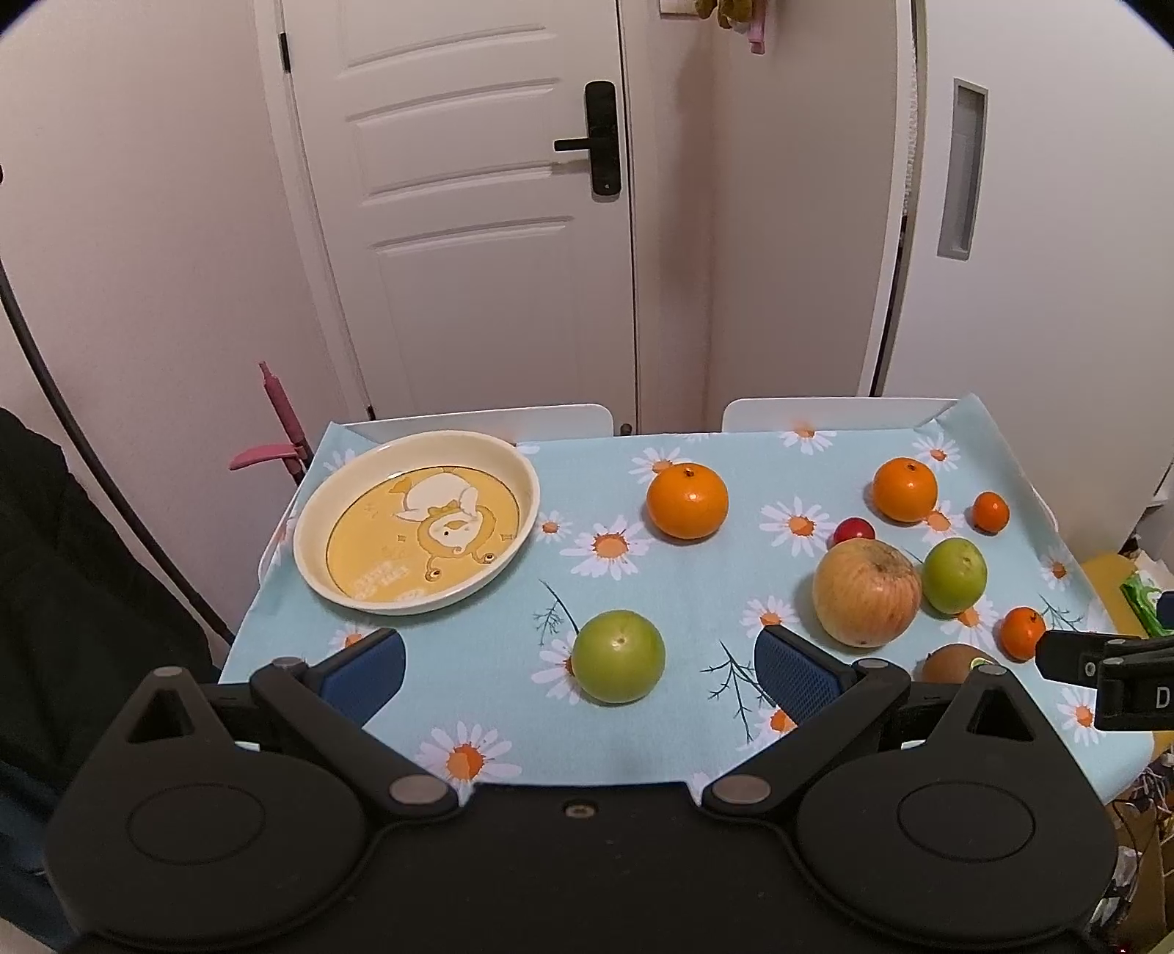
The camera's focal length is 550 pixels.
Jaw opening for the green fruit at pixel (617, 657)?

The true width of the green fruit at pixel (617, 657) is 5.2 cm.

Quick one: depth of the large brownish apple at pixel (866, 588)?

Looking through the camera, the large brownish apple at pixel (866, 588) is about 28.9 cm away.

